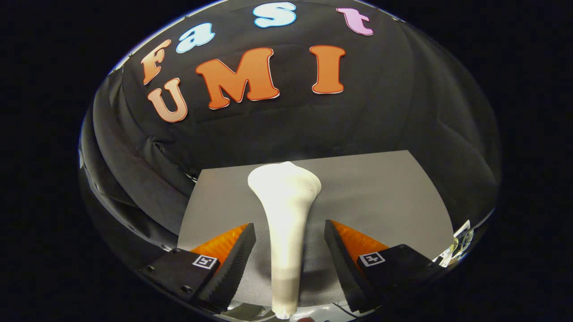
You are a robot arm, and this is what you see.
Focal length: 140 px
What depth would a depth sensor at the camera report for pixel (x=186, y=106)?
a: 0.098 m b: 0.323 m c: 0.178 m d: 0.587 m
d: 0.587 m

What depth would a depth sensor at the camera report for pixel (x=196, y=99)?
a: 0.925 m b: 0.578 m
b: 0.578 m

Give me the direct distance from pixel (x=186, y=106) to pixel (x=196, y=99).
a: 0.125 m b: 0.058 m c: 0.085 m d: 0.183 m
c: 0.085 m

